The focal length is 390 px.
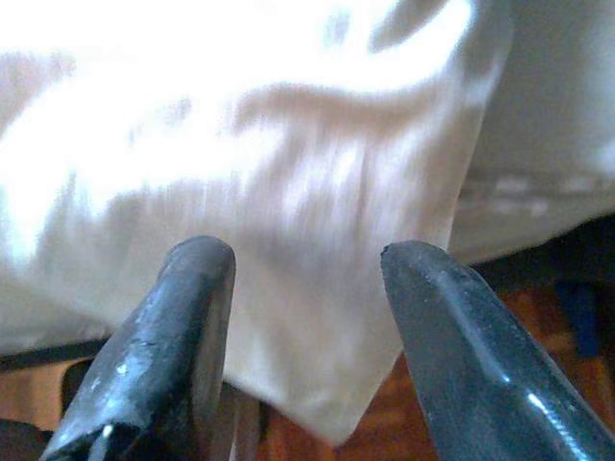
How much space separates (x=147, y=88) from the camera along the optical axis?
0.355ft

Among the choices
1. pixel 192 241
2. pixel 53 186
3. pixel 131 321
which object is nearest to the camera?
pixel 131 321

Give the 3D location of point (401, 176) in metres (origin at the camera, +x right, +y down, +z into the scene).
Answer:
(0.029, -0.015, 0.117)

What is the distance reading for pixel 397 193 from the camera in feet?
0.389

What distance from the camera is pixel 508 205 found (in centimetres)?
20.4

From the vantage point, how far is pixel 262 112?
107mm

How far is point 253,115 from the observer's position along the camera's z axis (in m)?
0.107

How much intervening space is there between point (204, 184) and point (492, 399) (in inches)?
3.41

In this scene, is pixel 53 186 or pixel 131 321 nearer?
pixel 131 321

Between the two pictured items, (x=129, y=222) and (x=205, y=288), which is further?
(x=129, y=222)

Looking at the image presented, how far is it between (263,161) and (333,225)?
0.029m

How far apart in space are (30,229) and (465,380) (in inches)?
4.95

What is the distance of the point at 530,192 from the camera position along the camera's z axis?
201mm

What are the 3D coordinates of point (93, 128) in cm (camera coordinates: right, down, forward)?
(-6.2, -2.9, 11.2)

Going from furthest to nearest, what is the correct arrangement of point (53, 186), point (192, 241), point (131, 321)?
1. point (53, 186)
2. point (192, 241)
3. point (131, 321)

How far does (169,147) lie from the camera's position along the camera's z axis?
0.110 metres

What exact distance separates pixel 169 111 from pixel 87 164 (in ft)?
0.097

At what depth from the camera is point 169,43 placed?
0.108 metres

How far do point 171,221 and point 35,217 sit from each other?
0.138 ft

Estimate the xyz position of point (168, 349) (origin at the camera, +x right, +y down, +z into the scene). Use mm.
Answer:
(-20, 18, 57)

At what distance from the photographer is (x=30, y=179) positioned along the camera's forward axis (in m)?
0.116

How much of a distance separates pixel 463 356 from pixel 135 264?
10.4 cm
